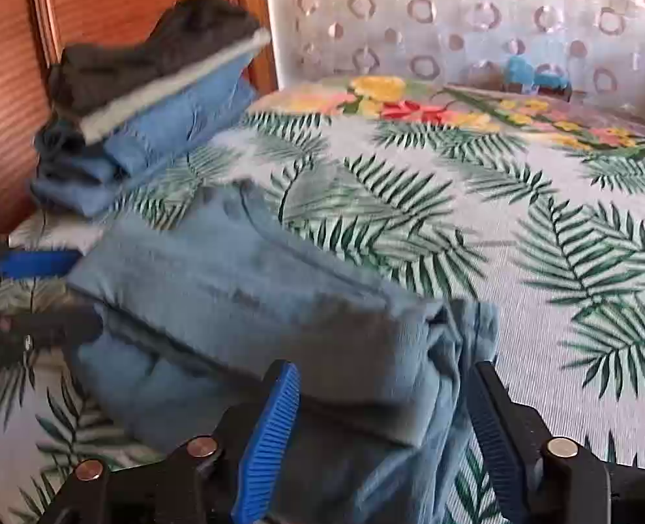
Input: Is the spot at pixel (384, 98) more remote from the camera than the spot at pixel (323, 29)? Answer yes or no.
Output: No.
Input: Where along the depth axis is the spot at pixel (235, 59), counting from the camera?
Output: Roughly 0.38 meters.
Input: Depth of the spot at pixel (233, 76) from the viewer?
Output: Roughly 0.40 meters.
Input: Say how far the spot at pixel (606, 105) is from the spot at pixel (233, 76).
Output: Roughly 1.87 meters.
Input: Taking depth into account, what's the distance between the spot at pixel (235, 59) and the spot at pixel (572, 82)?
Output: Roughly 1.82 meters.
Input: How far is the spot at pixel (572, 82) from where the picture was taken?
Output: Roughly 1.52 meters.
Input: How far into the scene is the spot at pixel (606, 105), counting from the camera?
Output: Roughly 1.48 meters.
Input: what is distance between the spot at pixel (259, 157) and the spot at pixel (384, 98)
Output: Roughly 0.96 meters.
